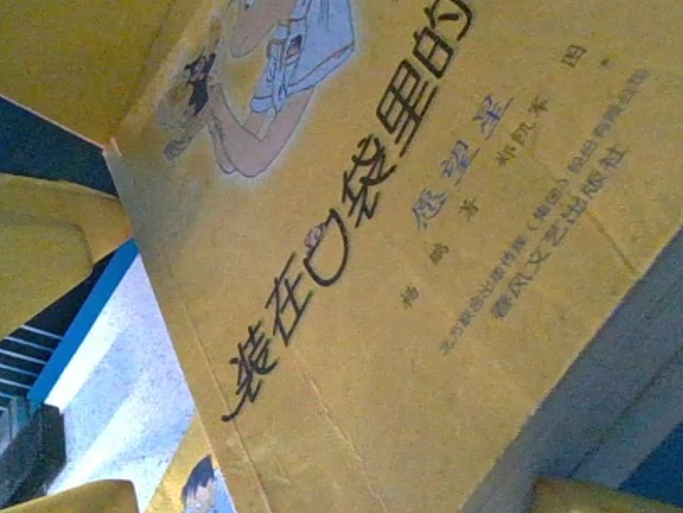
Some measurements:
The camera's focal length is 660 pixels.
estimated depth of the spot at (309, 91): 5.9 inches.
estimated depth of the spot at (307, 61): 6.1 inches.
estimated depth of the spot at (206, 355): 5.8 inches.
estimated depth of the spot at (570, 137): 3.6 inches.
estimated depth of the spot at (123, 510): 3.3 inches.
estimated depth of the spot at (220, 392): 5.4 inches.
